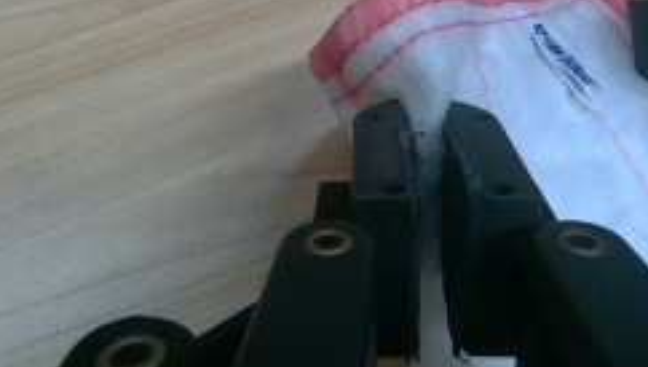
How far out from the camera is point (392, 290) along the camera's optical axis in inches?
3.13

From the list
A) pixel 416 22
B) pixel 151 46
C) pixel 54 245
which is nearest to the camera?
pixel 416 22

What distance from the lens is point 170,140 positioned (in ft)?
0.461

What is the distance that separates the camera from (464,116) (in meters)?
0.097

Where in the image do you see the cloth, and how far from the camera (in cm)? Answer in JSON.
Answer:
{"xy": [606, 143], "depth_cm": 14.6}

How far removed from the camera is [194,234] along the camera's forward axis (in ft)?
0.433

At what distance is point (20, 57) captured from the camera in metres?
0.145

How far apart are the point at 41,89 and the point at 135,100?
2.2 cm

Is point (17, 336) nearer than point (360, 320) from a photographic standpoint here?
No

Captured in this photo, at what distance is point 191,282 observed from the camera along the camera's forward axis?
0.127 meters

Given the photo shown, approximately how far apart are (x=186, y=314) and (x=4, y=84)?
7.1cm

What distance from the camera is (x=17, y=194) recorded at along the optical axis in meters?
0.131

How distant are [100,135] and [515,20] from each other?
112mm

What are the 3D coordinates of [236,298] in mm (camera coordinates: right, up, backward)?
(-18, -24, -127)

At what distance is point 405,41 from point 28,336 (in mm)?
92

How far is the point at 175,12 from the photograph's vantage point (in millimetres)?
156

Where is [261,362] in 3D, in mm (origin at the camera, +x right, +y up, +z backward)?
(-6, -16, -56)
